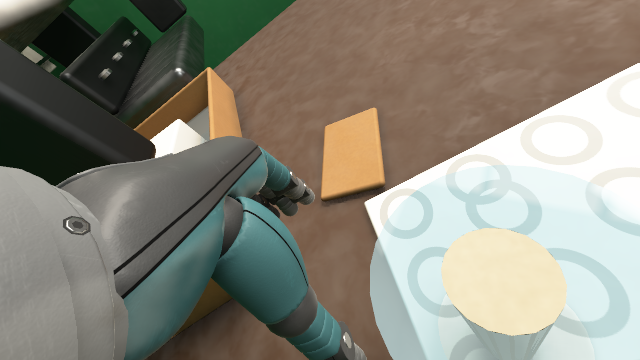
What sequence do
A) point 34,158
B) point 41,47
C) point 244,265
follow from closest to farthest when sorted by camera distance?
point 244,265 < point 34,158 < point 41,47

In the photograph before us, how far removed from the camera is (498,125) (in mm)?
333

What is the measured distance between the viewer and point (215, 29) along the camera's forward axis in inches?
77.87

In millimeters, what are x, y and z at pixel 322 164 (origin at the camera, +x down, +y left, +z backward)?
(-25, -4, -442)

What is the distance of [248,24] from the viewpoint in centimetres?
202.3

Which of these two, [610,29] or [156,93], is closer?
[610,29]

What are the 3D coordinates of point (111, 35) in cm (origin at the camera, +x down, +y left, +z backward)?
(-58.6, 84.6, -109.4)

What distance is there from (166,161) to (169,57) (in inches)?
42.43

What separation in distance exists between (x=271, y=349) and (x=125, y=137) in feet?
1.113

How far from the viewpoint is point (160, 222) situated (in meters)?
0.061

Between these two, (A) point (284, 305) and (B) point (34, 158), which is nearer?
(A) point (284, 305)

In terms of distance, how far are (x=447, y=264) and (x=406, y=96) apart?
38.1 centimetres

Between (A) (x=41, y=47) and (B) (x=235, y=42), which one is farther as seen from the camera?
(B) (x=235, y=42)

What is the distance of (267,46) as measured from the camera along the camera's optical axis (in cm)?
91.6

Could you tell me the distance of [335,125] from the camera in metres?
0.476

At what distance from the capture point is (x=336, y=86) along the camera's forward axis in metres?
0.565

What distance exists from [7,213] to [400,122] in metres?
0.427

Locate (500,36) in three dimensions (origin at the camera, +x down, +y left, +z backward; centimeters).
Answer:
(-21.8, -27.4, -40.9)

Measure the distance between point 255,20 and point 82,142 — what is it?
2.068m

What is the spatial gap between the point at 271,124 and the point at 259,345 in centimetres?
43.7

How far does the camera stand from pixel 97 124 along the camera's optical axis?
0.341 metres

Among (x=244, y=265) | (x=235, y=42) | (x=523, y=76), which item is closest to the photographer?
(x=244, y=265)

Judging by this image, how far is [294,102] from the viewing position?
2.027 feet
